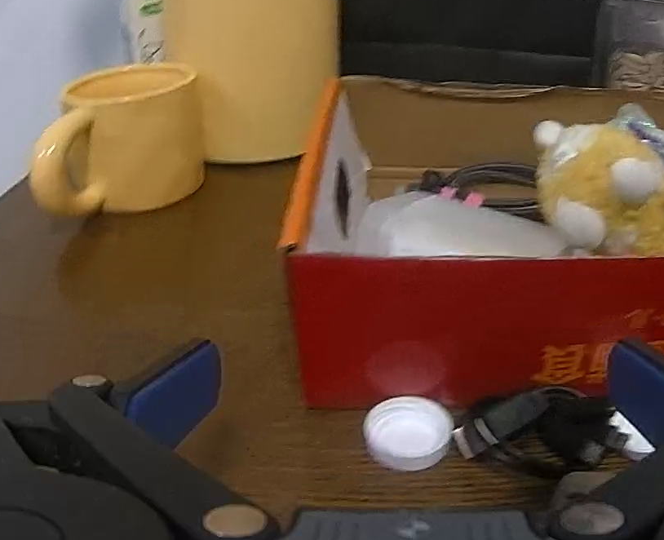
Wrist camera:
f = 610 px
In the comparison between the spot at [214, 185] and the spot at [431, 189], the closer to the camera is the spot at [431, 189].
The 3D distance between the spot at [214, 185] and the spot at [114, 315] comes to 155 millimetres.
The depth of the spot at [650, 394] is 112 millimetres.
From the camera's viewpoint, the farther of the spot at [416, 483] and the spot at [92, 209] is the spot at [92, 209].
Given the spot at [280, 2] and the spot at [114, 315], the farther one from the lens is the spot at [280, 2].
Taking depth into account, the spot at [431, 189] and the spot at [650, 394] are 248 millimetres apart.
